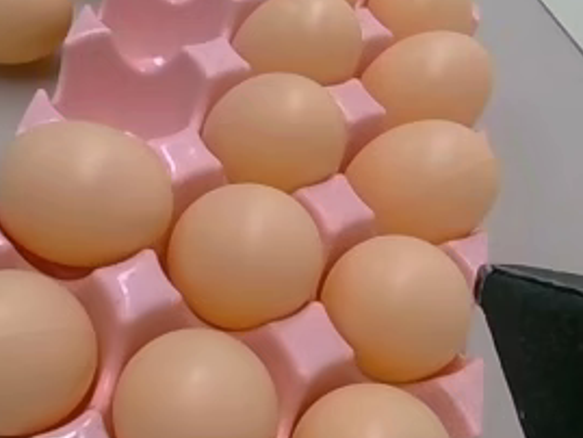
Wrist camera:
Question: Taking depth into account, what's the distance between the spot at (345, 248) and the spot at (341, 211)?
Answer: I'd say 1.1 centimetres.

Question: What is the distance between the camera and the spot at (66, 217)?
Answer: Depth: 21.3 centimetres.

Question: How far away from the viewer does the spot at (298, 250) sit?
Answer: 22.1 centimetres from the camera.

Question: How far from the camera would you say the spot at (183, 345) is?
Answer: 19.8 centimetres from the camera.

